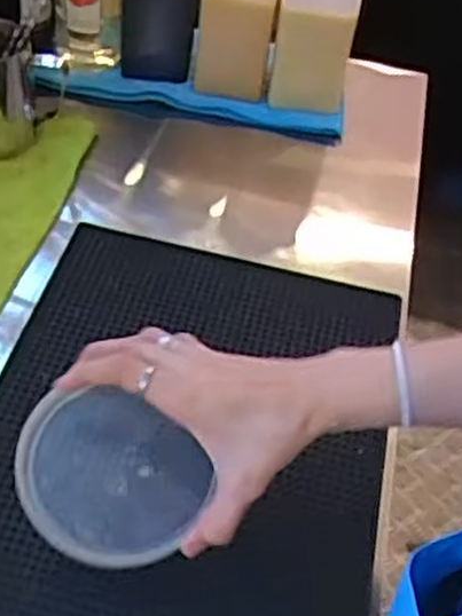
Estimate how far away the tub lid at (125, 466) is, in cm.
56.0
